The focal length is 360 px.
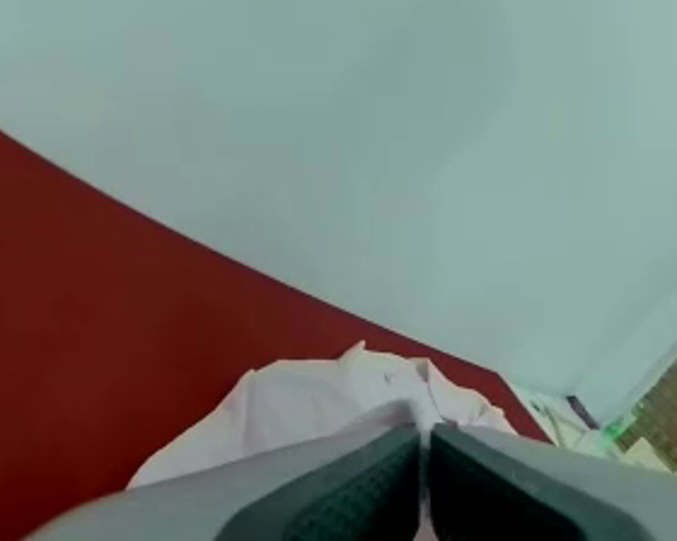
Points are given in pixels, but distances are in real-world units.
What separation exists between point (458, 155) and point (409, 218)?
0.430 feet

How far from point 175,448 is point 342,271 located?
403mm

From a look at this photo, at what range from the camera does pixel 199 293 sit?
1.428 feet

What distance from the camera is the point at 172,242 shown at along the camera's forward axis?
47.1 cm

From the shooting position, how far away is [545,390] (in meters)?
1.161

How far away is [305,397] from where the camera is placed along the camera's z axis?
0.387 m

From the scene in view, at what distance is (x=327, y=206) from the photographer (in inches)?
21.20

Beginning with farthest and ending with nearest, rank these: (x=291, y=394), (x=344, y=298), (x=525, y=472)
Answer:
(x=344, y=298), (x=291, y=394), (x=525, y=472)

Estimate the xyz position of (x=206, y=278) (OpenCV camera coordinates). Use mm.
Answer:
(-167, 11, 465)

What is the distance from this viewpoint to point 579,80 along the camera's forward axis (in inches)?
20.32

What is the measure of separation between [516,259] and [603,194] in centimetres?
28.1

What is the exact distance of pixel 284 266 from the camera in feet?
1.886

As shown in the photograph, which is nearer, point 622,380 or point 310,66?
point 310,66

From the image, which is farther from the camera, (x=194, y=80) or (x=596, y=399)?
(x=596, y=399)

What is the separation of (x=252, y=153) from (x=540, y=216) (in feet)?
1.883

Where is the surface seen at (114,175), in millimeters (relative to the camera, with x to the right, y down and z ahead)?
(-281, -113, 429)

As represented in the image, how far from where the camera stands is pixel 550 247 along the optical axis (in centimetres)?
74.2

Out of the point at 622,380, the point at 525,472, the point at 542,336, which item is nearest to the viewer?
the point at 525,472

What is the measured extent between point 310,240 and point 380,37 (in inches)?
12.03

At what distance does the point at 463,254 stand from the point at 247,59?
49.8 centimetres

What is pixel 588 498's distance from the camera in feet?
0.178

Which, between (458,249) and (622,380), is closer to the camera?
(458,249)

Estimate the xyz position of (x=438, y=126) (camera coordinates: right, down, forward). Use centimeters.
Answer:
(14.6, -21.8, 50.9)
